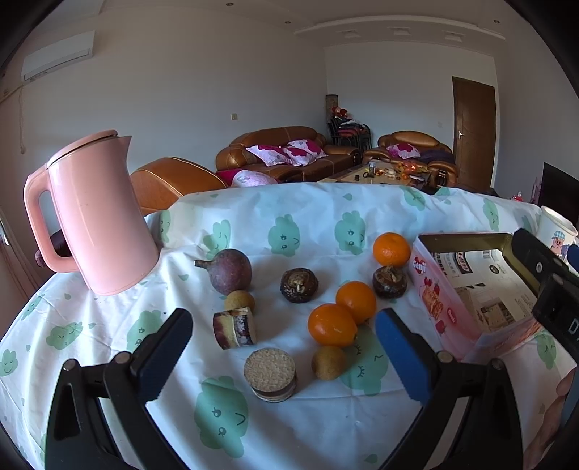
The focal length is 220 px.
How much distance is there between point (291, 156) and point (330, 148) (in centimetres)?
116.8

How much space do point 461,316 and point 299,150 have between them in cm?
280.8

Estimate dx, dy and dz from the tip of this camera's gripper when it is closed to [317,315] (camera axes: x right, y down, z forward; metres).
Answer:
(0.027, 0.018, 0.035)

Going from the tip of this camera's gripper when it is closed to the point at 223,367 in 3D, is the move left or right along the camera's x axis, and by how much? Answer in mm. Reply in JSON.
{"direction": "left", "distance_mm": 48}

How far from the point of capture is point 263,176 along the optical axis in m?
1.384

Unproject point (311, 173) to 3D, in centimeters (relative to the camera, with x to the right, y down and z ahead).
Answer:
(30.9, -81.1, 232.0)

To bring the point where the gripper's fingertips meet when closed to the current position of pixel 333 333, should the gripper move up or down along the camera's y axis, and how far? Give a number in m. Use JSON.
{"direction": "down", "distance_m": 0.030}

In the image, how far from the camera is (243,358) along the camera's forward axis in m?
0.166

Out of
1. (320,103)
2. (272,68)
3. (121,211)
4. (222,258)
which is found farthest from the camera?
(320,103)

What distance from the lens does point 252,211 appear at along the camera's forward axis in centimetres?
31.8

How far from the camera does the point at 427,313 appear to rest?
0.590ft

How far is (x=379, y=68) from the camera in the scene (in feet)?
9.478

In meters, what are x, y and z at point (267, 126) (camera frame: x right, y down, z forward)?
(-0.222, -1.776, 2.902)

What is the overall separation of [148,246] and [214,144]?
8.199 ft

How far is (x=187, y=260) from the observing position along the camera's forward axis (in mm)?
269

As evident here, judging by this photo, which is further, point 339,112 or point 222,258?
point 339,112

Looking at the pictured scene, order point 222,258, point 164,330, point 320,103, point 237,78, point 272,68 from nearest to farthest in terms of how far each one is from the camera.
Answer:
point 164,330, point 222,258, point 237,78, point 272,68, point 320,103

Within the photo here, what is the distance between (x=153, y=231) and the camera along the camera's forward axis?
0.347 meters

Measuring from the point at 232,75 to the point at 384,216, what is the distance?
2.992m

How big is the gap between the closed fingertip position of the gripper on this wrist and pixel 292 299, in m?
0.084

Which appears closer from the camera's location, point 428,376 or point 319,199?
point 428,376

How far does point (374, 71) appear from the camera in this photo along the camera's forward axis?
2973 mm

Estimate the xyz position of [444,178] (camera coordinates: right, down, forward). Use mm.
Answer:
(2320, -995, 2440)

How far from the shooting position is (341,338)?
15.2 cm

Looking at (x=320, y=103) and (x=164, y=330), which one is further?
(x=320, y=103)

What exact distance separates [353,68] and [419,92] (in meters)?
1.381
